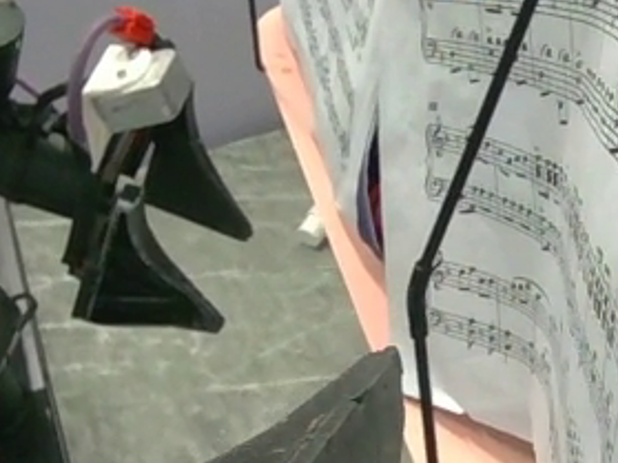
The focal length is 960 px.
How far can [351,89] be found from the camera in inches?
13.77

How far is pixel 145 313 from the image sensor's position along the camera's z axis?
63.5 cm

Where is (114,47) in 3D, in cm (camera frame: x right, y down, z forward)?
(-10.3, -10.2, 57.8)

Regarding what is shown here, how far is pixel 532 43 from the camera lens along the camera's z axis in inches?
7.52

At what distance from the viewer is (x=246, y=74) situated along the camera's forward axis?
107.9 centimetres

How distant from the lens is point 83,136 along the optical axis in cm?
58.9

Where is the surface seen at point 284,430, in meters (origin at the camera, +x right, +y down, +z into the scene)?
(-0.002, 0.022, 0.110)

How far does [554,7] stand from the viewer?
0.179 meters

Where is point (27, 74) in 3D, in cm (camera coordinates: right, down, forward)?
(-25.7, -15.0, 101.2)

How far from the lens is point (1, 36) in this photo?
56.2cm

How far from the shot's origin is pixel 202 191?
27.17 inches

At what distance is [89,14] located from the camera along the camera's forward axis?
3.246 ft
